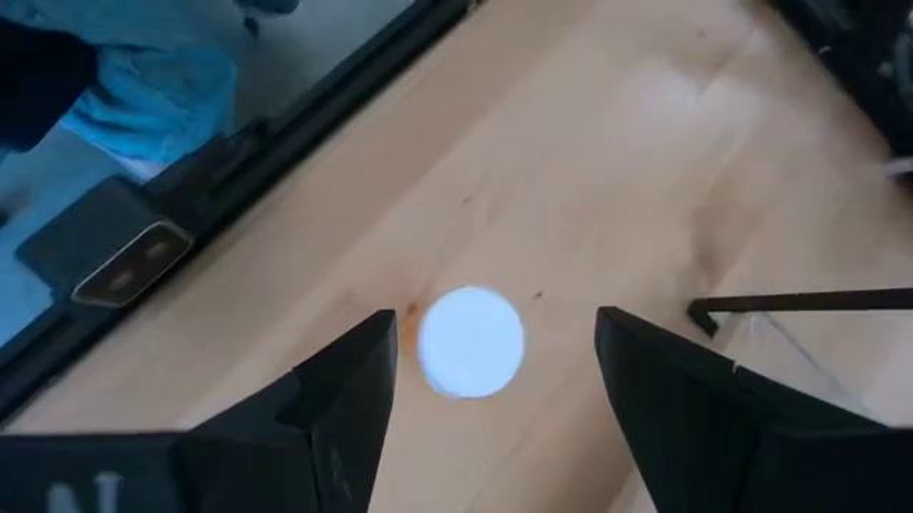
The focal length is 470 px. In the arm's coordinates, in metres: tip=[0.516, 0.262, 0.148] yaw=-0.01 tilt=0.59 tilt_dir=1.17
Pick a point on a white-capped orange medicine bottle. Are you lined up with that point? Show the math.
White-capped orange medicine bottle: at (474, 342)
Spot straight below the gripper: (431, 338)
Gap right in the image: about 0.018 m
Gap up in the image: about -0.002 m
Image right, in the arm's axes = (cos(yaw), sin(yaw)) = (cos(-0.01), sin(-0.01)) = (1.000, -0.010)
Image up, in the arm's axes = (-sin(yaw), cos(yaw)) = (0.010, 1.000)
Move = gap right * image right + gap up * image up = 0.018 * (1.000, -0.010) + (-0.002) * (0.010, 1.000) = (0.018, -0.002) m
Target = tip + move = (0.516, 0.262) + (0.018, -0.002) = (0.534, 0.260) m
Length of the move = sqrt(0.018^2 + (-0.002)^2) = 0.018 m
Lined up (within 0.02 m)? 0.018 < 0.02, so yes
